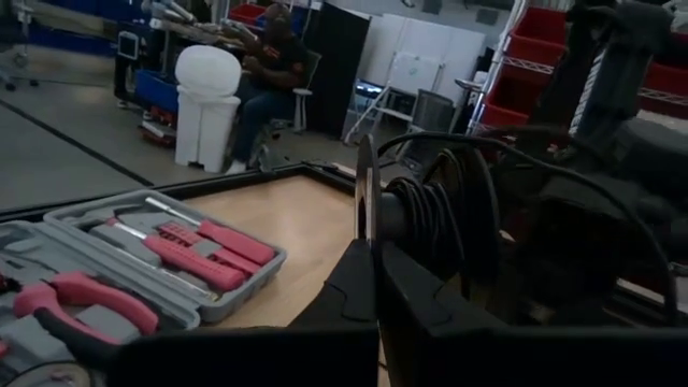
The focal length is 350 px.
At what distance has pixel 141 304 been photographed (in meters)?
0.25

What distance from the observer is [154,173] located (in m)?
2.50

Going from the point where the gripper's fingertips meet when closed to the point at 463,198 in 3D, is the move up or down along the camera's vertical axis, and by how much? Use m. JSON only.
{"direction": "up", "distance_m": 0.018}

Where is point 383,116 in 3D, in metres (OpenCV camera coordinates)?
(0.457, -0.989, 4.307)

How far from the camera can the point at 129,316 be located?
248 mm

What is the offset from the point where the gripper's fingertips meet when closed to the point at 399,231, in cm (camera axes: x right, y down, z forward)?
(0.9, -0.6, 1.8)

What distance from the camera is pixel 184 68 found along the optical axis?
244.8 centimetres

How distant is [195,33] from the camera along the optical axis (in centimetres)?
320.3

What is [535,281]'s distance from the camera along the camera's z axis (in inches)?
8.50

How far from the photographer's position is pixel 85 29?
434.1 cm

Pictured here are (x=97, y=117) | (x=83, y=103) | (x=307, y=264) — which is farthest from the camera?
(x=83, y=103)

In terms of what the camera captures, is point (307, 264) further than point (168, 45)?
No

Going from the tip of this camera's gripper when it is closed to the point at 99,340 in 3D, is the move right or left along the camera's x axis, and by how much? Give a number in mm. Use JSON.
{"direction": "left", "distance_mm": 165}

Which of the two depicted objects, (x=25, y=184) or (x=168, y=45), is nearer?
(x=25, y=184)

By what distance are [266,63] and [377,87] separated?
6.182 ft

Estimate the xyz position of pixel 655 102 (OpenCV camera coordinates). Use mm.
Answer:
(1231, -375, 1375)

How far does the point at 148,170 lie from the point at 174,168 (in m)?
0.19

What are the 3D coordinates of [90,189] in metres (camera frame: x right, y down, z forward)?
(-1.522, -0.042, 2.057)

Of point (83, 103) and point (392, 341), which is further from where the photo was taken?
point (83, 103)

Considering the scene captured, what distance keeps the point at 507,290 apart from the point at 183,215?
338 millimetres

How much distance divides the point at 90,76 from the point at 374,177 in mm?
5398

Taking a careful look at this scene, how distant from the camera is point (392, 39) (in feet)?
13.21

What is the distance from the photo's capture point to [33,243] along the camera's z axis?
28.5cm

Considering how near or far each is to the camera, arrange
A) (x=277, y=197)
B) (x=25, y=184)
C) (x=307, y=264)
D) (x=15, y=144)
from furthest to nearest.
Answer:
(x=15, y=144) > (x=25, y=184) > (x=277, y=197) > (x=307, y=264)

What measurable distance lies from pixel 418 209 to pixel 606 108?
30.2cm

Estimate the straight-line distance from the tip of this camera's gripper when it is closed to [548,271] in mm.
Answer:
159

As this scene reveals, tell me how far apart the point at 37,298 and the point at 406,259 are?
273 millimetres
